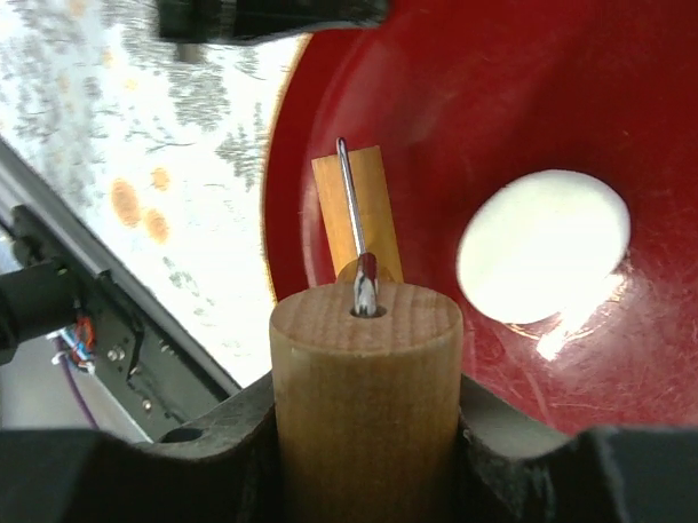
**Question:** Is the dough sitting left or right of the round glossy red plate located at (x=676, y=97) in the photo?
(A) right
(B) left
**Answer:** (B)

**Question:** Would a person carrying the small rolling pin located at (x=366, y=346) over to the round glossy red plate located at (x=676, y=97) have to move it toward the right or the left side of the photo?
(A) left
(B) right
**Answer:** (B)

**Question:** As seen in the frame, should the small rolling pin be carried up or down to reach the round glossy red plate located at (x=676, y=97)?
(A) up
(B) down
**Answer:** (A)

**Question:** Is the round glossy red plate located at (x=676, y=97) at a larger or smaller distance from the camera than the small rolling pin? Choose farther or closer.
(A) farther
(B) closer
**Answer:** (A)

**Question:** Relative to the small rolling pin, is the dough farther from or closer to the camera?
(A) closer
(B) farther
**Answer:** (B)

